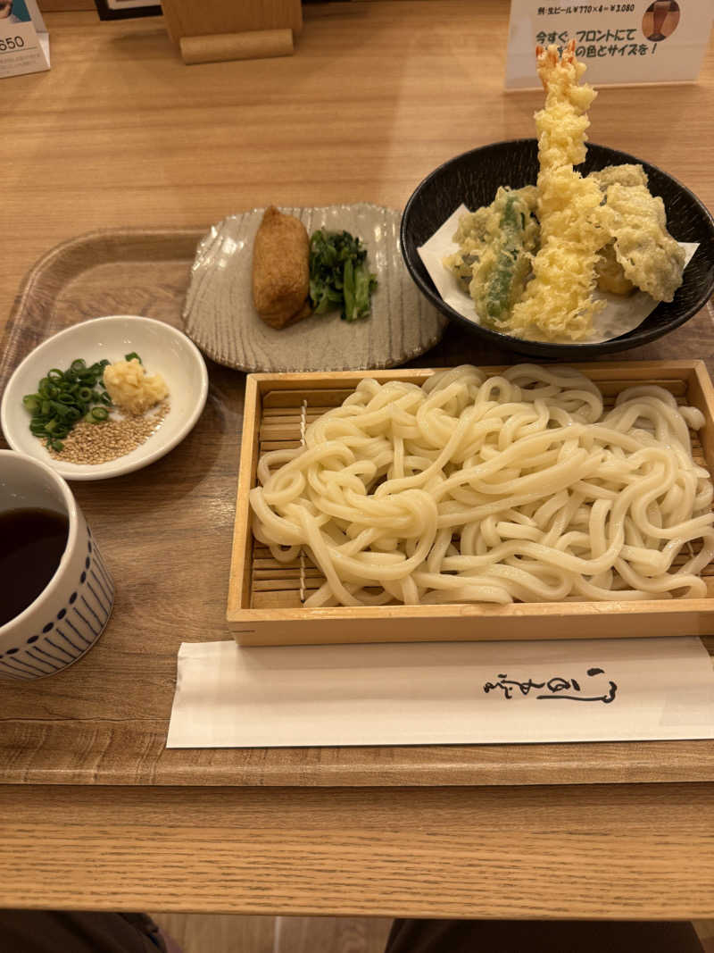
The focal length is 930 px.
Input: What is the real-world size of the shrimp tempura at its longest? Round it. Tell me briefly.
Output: Lengthwise, the shrimp tempura comes in at around 0.15m.
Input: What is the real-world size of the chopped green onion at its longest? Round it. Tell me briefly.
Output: Lengthwise, the chopped green onion comes in at around 0.06m.
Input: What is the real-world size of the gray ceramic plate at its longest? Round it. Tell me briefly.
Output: Lengthwise, the gray ceramic plate comes in at around 0.15m.
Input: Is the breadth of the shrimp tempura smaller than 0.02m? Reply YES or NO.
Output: NO.
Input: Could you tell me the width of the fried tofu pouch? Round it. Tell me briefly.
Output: A grasp on the fried tofu pouch requires a jaw opening of about 0.03m.
